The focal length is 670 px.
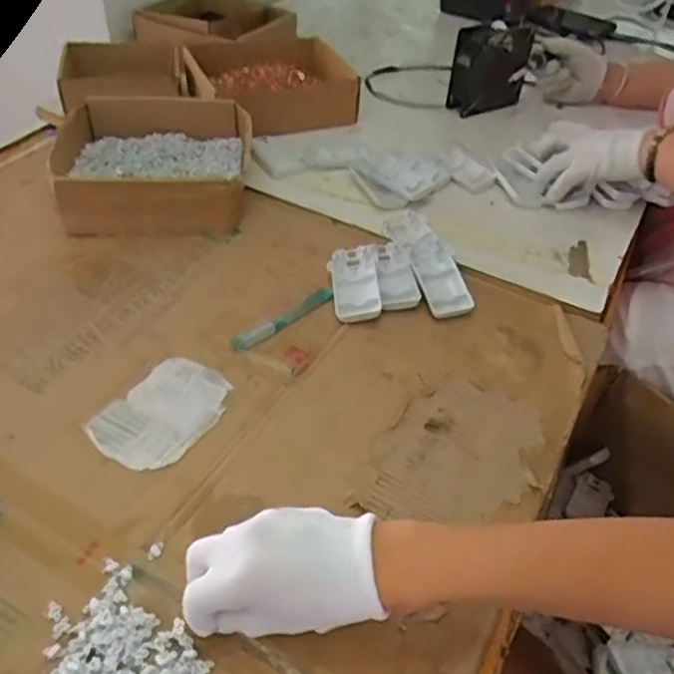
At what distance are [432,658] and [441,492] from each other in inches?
5.08

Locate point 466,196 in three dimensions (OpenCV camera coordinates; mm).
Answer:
(156, -169, 808)

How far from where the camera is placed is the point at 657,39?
1214 millimetres

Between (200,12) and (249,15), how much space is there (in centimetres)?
10.9

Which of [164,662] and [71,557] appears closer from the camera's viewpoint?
[164,662]

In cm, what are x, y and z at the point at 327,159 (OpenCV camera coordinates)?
(-1.2, -22.5, 84.5)

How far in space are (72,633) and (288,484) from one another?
0.575ft

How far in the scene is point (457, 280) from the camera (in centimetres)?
68.8

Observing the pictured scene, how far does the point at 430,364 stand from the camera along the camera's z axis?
0.62m

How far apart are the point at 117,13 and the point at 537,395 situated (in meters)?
0.84

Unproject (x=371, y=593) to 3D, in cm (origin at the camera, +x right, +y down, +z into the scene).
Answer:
(2.0, 14.8, 38.5)

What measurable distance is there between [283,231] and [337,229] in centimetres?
6.1

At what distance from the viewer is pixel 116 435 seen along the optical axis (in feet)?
1.77

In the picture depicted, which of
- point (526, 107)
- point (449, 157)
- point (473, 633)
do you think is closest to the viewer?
point (473, 633)

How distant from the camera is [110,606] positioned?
43.7cm

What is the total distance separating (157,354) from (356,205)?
0.31m

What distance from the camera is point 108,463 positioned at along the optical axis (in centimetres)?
52.2

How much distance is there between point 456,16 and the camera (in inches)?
46.96

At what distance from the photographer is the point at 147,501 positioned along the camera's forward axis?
49.6cm

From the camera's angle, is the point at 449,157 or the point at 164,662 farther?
the point at 449,157

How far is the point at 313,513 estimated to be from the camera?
0.42 m

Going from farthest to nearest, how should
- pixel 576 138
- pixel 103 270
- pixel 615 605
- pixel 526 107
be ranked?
pixel 526 107 → pixel 576 138 → pixel 103 270 → pixel 615 605

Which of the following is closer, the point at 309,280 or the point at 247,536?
the point at 247,536
